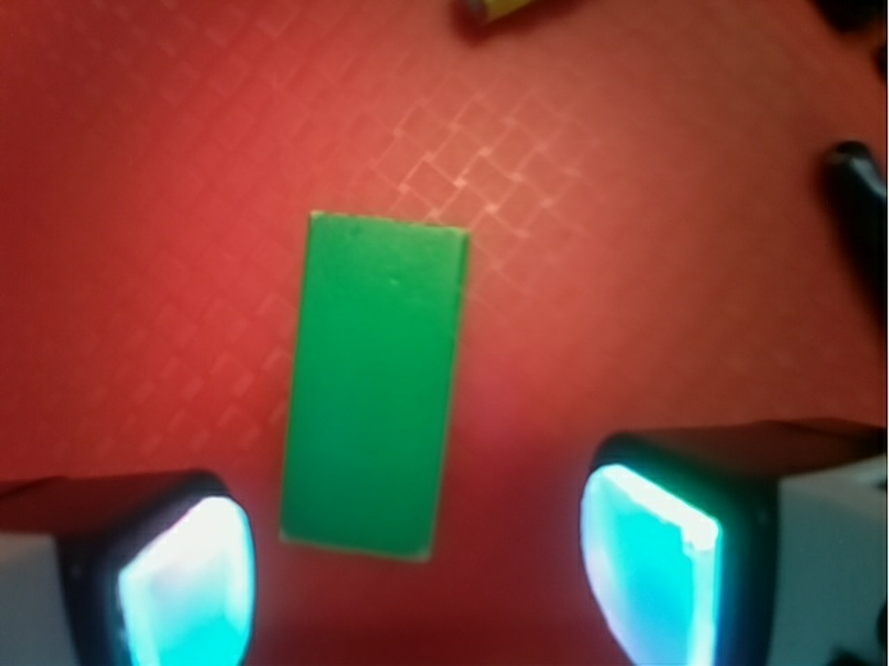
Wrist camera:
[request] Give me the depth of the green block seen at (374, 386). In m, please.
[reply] 0.084m
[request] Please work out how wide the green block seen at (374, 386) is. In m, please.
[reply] 0.029m
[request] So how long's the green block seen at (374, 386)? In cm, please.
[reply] 6.1cm
